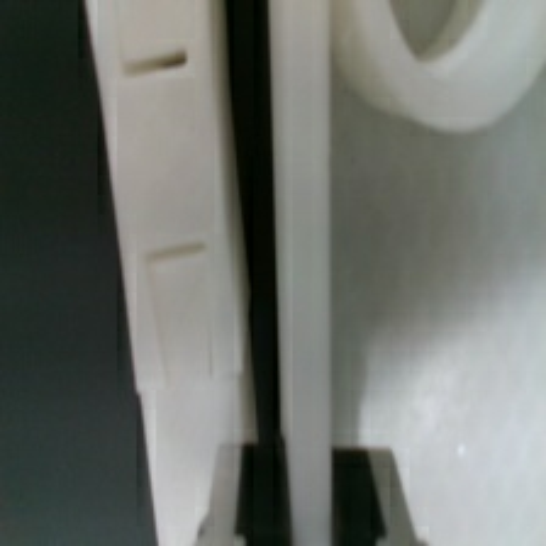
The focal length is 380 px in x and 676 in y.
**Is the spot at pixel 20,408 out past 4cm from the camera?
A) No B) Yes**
B

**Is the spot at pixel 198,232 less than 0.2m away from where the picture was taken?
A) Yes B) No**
A

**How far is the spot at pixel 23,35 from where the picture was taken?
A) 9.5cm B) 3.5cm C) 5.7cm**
A

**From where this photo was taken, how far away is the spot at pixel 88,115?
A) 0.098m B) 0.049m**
A

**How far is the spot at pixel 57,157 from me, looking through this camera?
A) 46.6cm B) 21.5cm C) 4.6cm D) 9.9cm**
D

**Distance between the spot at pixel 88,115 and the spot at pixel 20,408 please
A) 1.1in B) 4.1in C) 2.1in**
C

